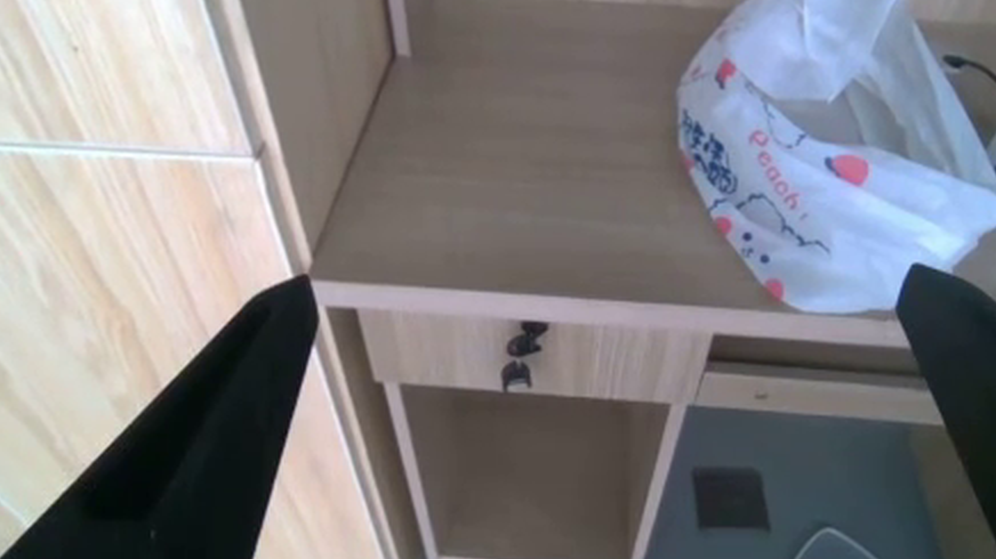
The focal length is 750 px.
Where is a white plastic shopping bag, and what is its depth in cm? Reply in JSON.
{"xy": [850, 190], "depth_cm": 47.4}
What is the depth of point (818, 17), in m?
0.64
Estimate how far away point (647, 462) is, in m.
0.79
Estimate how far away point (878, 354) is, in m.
0.58
